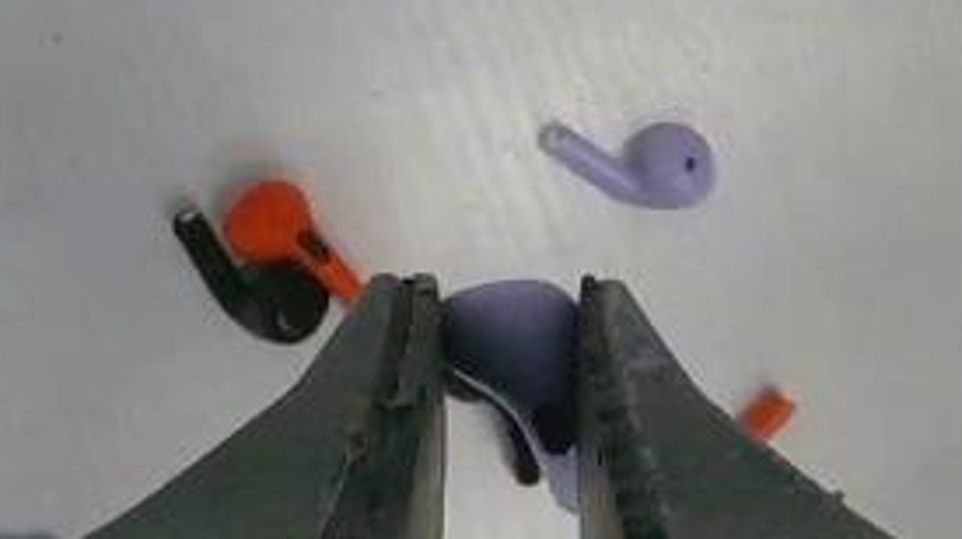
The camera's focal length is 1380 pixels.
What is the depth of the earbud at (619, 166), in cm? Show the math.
Real size ≈ 2.8 cm
Edges: (568, 166), (711, 166)
Size in pixels = 711 - 568 = 143 px
Depth = focal length * real size / size in pixels = 1380 * 2.8 / 143 = 27.0 cm
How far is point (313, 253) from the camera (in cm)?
25.0
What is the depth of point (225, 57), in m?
0.25
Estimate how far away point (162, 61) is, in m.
0.25
